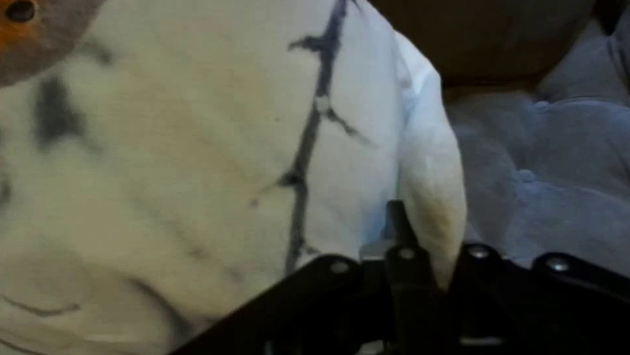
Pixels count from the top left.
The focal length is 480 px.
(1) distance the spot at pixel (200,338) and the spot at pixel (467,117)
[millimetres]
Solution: Approximately 623 millimetres.
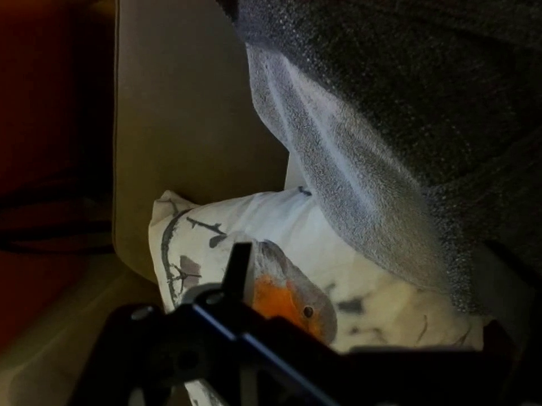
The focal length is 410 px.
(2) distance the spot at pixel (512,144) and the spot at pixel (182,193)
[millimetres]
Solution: Approximately 430 millimetres.
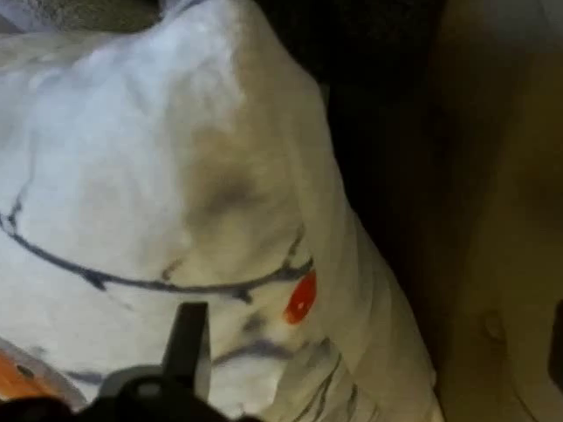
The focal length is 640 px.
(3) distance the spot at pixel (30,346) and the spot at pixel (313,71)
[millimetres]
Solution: Approximately 215 millimetres.
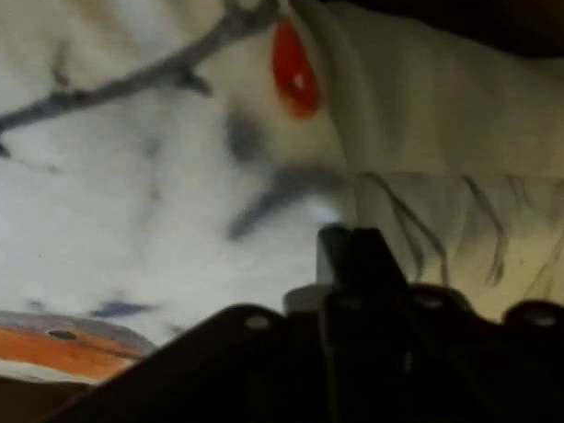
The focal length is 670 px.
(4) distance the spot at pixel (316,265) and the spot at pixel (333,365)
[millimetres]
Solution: Approximately 75 millimetres.
